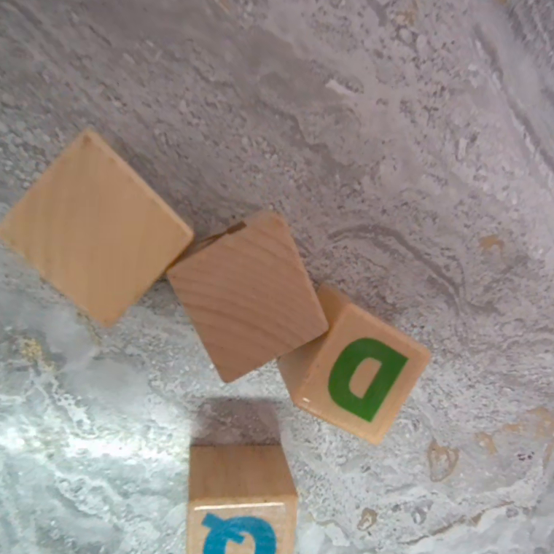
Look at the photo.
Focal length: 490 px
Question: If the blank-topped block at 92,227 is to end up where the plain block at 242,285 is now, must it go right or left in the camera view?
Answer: right

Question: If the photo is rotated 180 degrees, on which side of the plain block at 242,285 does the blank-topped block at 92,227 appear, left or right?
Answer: right

